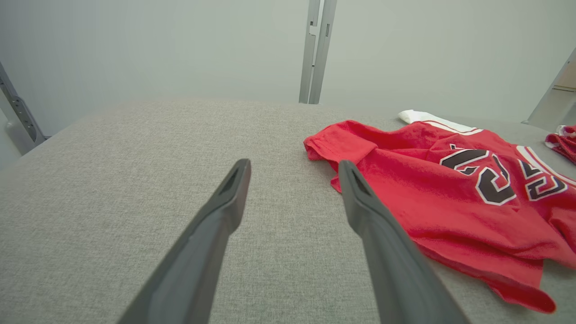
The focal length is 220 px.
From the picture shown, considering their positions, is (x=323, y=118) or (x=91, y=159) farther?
(x=323, y=118)

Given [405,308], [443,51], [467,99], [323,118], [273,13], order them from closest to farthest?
1. [405,308]
2. [323,118]
3. [273,13]
4. [443,51]
5. [467,99]

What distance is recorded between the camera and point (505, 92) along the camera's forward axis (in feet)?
2.758

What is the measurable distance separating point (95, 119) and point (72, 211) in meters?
0.234

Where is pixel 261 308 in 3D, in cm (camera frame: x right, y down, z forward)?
(-2.1, 11.8, 15.8)

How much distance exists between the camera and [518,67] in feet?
2.590

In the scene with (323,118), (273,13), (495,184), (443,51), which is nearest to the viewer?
(495,184)

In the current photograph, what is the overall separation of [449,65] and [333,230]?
2.847ft

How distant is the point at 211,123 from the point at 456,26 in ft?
2.780

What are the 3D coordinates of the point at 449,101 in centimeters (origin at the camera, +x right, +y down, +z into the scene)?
(63.1, -19.3, 85.2)

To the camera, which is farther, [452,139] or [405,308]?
[452,139]

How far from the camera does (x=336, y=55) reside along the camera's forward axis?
0.736 metres

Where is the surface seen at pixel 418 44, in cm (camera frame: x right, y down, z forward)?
(43.6, -36.0, 73.2)

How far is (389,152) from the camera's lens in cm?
26.5

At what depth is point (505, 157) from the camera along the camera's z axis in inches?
10.36

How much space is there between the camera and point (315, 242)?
0.654ft

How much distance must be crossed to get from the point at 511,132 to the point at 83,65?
4.029 ft

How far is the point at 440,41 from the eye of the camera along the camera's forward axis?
28.67 inches

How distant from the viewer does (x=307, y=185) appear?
25.4cm

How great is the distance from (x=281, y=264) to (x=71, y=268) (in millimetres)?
172

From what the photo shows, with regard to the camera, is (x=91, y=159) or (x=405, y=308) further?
(x=91, y=159)

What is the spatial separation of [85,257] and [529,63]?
4.309ft

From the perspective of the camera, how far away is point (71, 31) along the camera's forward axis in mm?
647
